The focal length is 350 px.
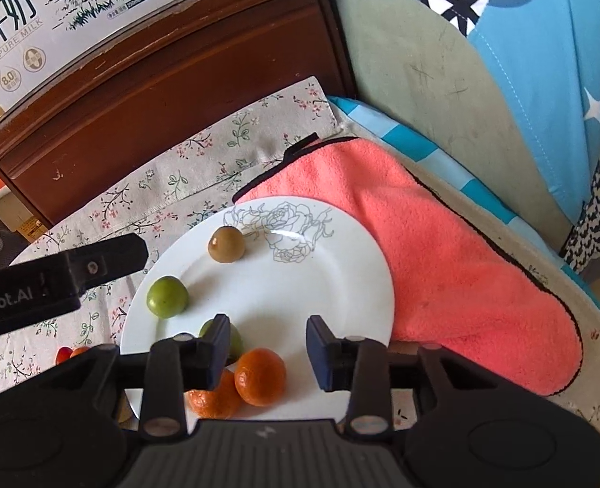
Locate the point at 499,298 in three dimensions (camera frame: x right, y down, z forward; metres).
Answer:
(0.109, 0.029, 0.168)

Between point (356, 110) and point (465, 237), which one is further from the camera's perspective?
point (356, 110)

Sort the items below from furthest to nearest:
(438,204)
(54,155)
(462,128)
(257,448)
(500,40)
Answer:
(54,155), (462,128), (438,204), (500,40), (257,448)

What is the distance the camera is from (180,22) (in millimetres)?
281

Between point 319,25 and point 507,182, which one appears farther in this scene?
point 319,25

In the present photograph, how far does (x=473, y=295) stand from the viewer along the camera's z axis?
18.1cm

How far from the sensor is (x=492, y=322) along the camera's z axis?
16.1 cm

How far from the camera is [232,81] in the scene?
359 millimetres

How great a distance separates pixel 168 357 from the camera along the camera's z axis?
8.1 centimetres

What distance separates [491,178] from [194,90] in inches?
12.25

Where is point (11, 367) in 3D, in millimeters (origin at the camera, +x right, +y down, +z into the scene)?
(-314, 140, 274)

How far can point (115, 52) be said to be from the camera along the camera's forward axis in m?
0.275

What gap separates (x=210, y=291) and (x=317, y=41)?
0.305 metres

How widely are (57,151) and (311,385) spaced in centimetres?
36.7

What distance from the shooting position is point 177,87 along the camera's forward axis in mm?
339

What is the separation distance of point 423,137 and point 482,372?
0.304m

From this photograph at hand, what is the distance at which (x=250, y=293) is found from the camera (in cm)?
24.9
